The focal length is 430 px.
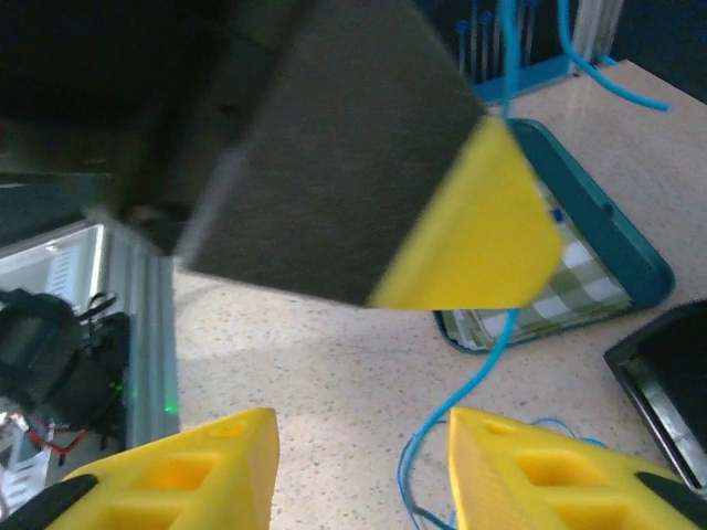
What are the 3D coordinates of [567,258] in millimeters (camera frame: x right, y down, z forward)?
(210, -10, 425)

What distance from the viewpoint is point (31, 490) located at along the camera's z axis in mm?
387

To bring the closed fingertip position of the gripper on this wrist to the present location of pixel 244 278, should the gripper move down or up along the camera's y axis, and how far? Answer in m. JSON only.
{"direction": "up", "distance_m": 0.033}

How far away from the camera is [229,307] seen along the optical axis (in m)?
0.480

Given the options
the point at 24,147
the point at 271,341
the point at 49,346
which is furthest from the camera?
the point at 271,341

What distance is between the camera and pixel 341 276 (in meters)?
0.070

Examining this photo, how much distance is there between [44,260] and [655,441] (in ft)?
2.347

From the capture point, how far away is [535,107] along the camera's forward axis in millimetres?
598

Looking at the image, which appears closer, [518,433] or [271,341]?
[518,433]

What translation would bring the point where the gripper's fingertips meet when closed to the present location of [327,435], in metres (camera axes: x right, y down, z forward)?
(-0.025, 0.109, 0.279)

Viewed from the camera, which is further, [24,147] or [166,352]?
[166,352]

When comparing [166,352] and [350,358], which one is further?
[166,352]

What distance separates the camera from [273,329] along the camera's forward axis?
1.481ft

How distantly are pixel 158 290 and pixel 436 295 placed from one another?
510 mm

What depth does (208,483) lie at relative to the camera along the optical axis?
0.062 meters

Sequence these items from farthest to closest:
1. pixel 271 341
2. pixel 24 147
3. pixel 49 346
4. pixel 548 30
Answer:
pixel 548 30
pixel 271 341
pixel 49 346
pixel 24 147

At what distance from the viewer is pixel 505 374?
37.6cm

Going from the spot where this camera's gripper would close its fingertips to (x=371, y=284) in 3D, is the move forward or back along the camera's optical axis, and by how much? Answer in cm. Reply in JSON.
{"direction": "back", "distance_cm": 2.3}

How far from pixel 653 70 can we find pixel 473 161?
0.712m

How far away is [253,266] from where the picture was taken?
0.069m

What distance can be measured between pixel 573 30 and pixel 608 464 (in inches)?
30.25

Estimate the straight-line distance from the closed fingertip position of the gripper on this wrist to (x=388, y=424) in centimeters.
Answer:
29.4

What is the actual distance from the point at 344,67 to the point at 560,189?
1.604ft

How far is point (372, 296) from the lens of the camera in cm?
7.1

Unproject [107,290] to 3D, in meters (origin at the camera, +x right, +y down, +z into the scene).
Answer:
(-0.306, 0.027, 0.531)

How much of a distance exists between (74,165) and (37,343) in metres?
0.338

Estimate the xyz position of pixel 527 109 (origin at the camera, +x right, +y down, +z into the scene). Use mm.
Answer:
(240, -222, 598)
